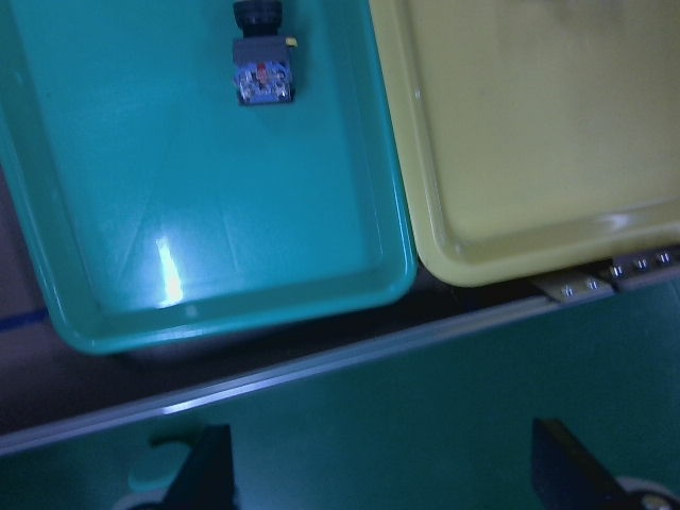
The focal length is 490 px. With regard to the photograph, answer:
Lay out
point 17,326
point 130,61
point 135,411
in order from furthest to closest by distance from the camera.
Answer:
point 17,326 > point 130,61 > point 135,411

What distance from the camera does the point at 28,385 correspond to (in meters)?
0.377

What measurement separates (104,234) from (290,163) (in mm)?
142

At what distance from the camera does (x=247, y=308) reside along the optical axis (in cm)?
34.2

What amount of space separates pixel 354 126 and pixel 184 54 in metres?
0.121

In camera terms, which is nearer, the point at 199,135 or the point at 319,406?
the point at 319,406

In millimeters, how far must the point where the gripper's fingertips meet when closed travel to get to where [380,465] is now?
178

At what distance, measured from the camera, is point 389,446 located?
316 millimetres

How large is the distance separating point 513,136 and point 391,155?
0.090 m

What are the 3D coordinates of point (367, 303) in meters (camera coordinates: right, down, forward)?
(0.017, 0.032, 0.331)

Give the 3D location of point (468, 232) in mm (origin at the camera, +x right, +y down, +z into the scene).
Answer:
(87, -16, 343)

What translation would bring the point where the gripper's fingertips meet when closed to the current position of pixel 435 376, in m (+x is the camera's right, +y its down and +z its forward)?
(0.046, 0.018, 0.147)

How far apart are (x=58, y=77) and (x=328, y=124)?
18.2cm

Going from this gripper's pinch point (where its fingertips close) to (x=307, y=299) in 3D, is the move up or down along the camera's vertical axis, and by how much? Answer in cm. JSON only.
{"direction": "up", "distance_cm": 2.7}

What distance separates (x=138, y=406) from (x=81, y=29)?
24.5cm

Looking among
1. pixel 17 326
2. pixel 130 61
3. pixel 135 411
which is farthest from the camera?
pixel 17 326

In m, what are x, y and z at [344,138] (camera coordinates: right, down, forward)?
(0.002, -0.080, 0.339)

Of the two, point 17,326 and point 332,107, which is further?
point 17,326

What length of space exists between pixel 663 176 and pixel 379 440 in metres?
0.266

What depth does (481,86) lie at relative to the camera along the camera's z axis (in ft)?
1.089

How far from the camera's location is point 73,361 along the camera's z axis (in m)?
0.373

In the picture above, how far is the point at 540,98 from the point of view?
33.4cm

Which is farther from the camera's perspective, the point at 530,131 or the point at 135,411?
the point at 530,131

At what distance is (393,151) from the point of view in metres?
0.317

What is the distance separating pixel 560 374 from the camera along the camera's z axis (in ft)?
1.009

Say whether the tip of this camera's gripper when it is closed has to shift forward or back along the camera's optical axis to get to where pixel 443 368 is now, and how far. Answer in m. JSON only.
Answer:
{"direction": "forward", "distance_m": 0.146}

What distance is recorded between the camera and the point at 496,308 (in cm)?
30.2
